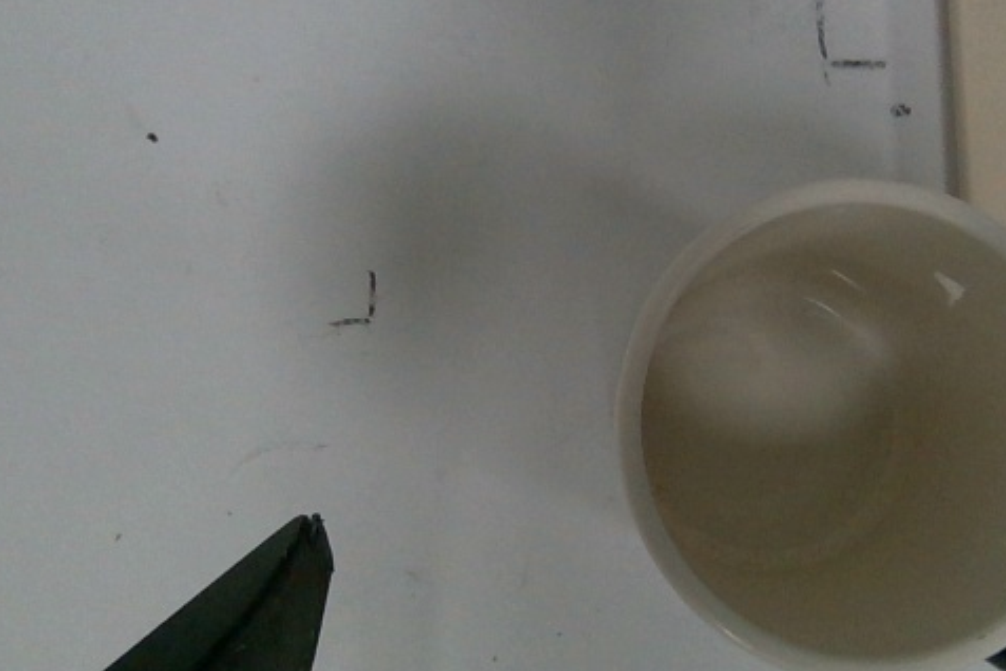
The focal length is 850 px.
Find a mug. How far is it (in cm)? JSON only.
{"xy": [865, 429], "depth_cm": 23.7}
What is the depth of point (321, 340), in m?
0.235
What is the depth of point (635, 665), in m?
0.230
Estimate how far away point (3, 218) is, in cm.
23.4
